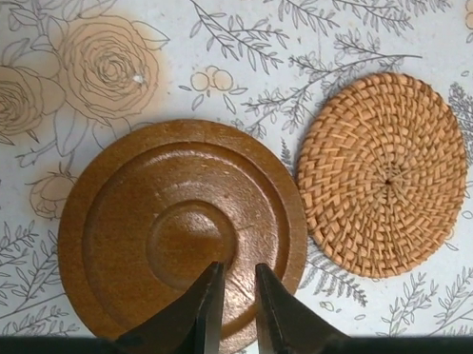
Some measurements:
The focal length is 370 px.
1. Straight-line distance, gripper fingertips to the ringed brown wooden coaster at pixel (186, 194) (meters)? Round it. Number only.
0.04
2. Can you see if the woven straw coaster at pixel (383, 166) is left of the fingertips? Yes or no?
no
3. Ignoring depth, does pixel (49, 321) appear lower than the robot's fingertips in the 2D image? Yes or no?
yes
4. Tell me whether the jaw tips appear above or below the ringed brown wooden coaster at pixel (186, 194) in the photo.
below
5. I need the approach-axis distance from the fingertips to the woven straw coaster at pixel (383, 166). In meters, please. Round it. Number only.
0.06
